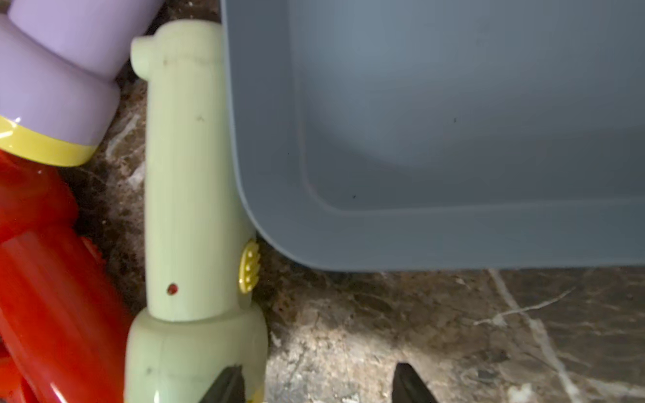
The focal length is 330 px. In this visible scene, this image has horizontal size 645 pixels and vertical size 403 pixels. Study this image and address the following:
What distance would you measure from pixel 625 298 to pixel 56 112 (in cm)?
20.1

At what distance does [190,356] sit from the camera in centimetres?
9.6

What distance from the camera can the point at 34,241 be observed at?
0.390ft

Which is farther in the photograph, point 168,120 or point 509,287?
point 509,287

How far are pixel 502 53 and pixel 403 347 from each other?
105mm

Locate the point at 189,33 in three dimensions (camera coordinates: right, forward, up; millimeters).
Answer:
(-40, 97, 47)

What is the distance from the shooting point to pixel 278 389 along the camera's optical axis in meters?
0.138

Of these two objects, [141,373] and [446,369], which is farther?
[446,369]

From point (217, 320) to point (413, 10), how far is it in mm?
117

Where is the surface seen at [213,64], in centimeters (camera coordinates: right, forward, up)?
(-3.3, 9.8, 3.9)

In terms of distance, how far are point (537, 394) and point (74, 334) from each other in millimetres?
169

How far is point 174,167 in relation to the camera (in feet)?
0.319

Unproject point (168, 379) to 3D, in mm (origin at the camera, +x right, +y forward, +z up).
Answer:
(-45, 96, -49)

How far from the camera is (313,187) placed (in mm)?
127

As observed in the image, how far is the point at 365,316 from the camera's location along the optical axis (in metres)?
0.129

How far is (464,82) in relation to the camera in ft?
0.376

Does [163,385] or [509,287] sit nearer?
[163,385]

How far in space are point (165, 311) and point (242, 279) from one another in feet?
0.080

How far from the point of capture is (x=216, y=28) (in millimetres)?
99

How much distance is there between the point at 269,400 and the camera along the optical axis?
139 millimetres
